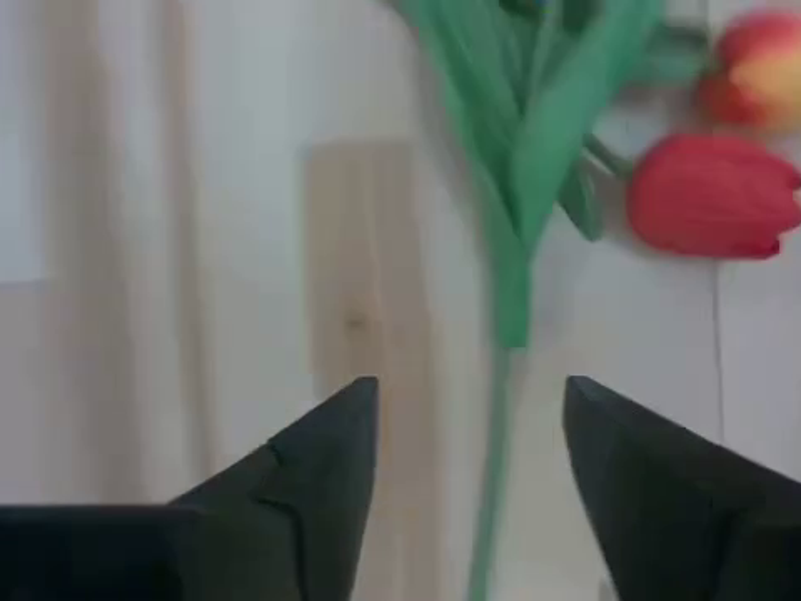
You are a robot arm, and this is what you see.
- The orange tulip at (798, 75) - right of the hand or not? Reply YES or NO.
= YES
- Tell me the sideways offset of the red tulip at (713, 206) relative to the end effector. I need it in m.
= right by 0.068
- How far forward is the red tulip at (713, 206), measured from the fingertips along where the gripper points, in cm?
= 4.9
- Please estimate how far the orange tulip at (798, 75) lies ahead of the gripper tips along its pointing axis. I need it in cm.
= 5.2
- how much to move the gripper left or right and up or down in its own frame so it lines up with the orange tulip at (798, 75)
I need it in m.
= right by 0.085, up by 0.062
